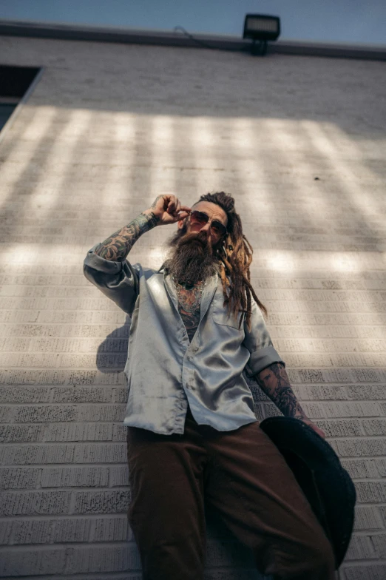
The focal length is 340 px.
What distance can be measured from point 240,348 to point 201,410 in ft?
1.30

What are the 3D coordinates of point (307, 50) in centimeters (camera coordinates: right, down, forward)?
(165, -343, 485)

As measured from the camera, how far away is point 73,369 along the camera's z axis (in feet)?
5.65

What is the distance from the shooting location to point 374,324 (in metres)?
2.06

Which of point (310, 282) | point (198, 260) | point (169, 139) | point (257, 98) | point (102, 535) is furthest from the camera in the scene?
point (257, 98)

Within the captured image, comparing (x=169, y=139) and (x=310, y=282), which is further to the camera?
(x=169, y=139)

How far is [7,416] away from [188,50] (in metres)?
5.05

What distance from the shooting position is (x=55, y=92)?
367cm

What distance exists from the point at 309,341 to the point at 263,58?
4.47 meters

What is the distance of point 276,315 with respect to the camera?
206cm

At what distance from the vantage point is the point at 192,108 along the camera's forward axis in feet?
12.0

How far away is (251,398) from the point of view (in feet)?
4.61

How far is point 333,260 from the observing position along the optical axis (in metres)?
2.39

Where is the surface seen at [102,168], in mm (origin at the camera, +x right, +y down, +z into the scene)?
(-772, -1037, 2881)

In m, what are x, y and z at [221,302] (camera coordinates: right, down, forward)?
(0.13, 0.06, 1.59)

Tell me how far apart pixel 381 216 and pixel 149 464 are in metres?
2.60

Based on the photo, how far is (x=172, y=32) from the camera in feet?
15.3

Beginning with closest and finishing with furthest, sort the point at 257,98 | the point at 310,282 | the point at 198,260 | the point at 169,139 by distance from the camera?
the point at 198,260 < the point at 310,282 < the point at 169,139 < the point at 257,98

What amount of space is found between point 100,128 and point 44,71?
1.47 metres

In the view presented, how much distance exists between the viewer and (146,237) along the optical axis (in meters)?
2.38

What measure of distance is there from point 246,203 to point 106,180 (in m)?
1.16

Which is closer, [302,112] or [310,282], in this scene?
[310,282]

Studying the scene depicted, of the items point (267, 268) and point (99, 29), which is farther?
point (99, 29)
